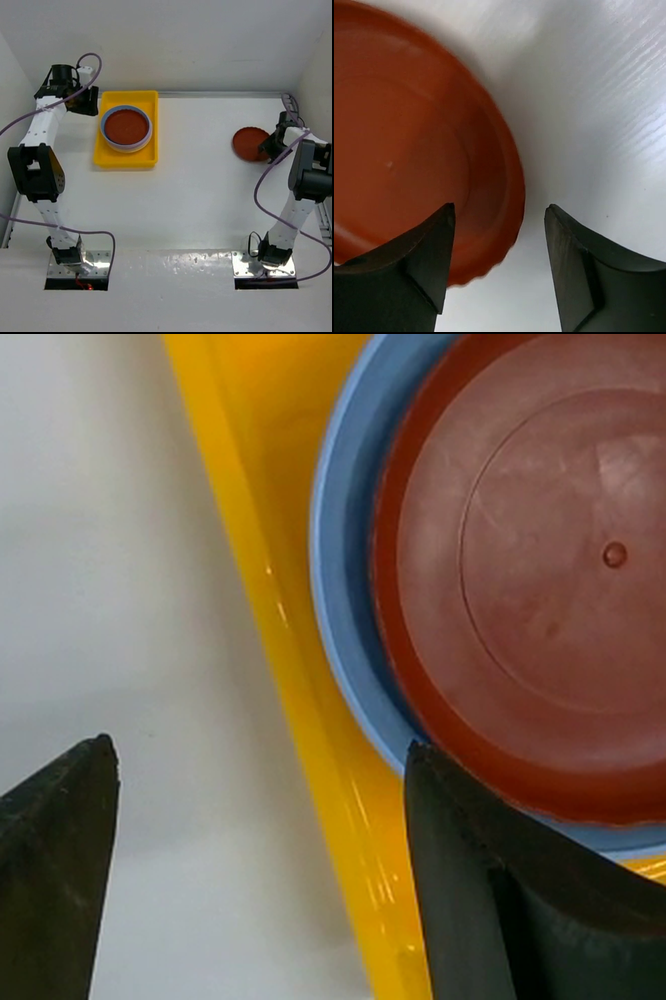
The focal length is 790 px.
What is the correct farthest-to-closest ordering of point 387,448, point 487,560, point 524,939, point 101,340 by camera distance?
point 101,340 > point 487,560 > point 387,448 > point 524,939

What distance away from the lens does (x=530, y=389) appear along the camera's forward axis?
246 millimetres

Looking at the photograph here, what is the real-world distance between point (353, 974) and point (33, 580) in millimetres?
213

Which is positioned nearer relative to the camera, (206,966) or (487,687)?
(487,687)

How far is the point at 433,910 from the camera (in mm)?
120

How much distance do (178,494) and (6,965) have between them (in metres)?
0.246

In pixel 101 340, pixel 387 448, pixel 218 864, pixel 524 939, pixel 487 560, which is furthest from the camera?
pixel 218 864

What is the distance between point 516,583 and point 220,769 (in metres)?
0.145

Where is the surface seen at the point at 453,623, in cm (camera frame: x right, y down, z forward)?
(3.8, -1.4, 25.3)

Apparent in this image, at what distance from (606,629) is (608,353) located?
0.086 meters

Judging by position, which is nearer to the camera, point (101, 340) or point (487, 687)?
point (487, 687)

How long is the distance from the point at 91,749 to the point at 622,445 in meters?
0.200

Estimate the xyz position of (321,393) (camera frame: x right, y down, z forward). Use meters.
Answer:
(-0.005, -0.107, 0.307)

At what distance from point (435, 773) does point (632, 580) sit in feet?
0.543

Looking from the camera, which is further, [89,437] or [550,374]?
[89,437]

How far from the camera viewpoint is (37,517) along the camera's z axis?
0.309 metres

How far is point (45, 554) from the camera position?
1.020ft

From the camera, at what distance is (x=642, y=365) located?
9.84 inches

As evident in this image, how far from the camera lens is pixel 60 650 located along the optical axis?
316 mm

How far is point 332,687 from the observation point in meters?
0.270

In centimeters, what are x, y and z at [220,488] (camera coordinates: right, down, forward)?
(-3.7, -5.8, 25.5)

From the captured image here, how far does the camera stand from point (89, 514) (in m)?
0.310

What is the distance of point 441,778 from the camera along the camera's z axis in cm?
12.3
